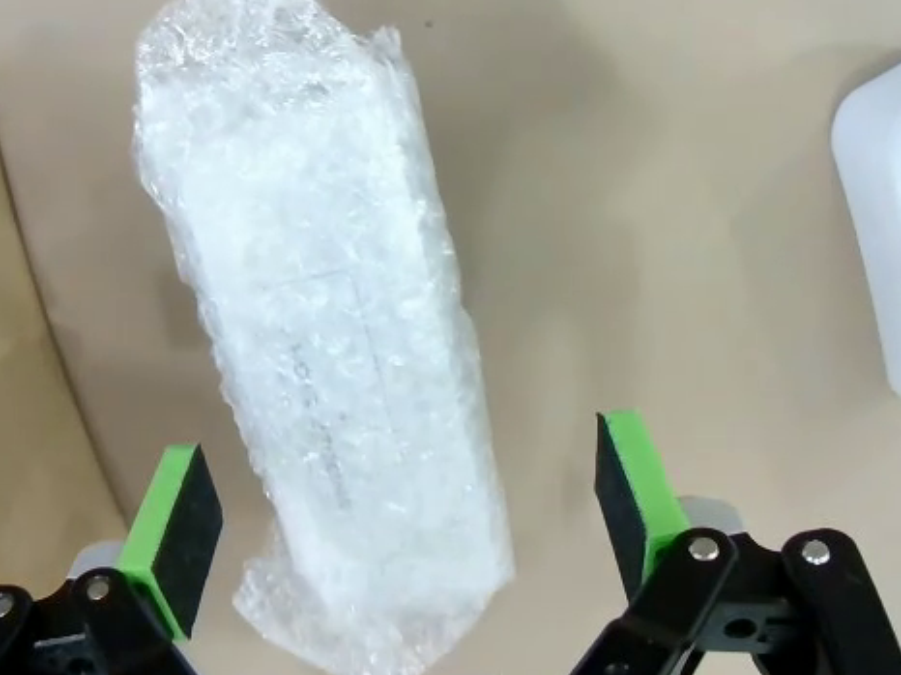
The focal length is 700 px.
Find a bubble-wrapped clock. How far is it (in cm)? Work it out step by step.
Pixel: (319, 391)
Edges: (212, 344), (459, 288)
Size in pixels = sqrt((459 - 212)**2 + (344 - 288)**2) = 253 px
True size ~ 5.6 cm
Distance from the camera = focal length * true size / size in pixels = 700 * 5.6 / 253 = 15.5 cm
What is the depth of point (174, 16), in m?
0.134
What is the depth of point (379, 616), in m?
0.167
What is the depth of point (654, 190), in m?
0.217
